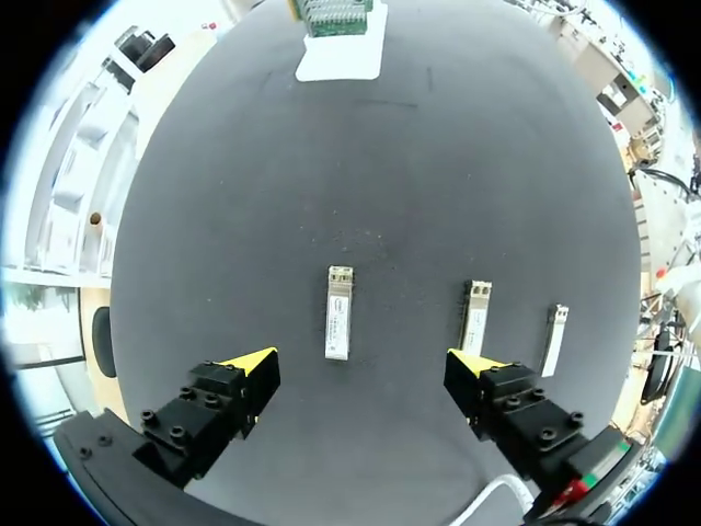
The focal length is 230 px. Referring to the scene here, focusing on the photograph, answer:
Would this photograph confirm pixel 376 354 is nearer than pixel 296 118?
Yes

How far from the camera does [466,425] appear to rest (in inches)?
4.98

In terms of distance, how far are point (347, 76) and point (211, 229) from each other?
0.179 meters

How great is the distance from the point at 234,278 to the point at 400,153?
0.483 ft

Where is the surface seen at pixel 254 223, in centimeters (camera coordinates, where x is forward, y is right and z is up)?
(14.9, -7.6, 3.2)

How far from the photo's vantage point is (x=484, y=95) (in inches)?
6.00

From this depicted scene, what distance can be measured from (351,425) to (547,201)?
9.07 inches

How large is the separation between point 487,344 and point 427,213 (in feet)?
0.320

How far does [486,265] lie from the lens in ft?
0.454

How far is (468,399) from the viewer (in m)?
0.071

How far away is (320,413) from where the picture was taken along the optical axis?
13.3 centimetres

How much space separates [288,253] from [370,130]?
0.109m

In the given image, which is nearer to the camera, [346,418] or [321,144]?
[346,418]

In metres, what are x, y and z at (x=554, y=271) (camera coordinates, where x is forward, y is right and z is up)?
(0.134, 0.152, -0.002)

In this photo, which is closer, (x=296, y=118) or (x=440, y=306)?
(x=440, y=306)

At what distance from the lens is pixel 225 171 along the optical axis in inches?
6.15

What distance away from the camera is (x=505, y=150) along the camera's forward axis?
14.6 cm

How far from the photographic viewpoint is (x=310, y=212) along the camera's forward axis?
0.148m

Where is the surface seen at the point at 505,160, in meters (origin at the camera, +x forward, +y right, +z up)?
(0.145, 0.117, 0.087)

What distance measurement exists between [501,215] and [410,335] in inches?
4.20

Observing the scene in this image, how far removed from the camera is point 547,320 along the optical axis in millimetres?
131
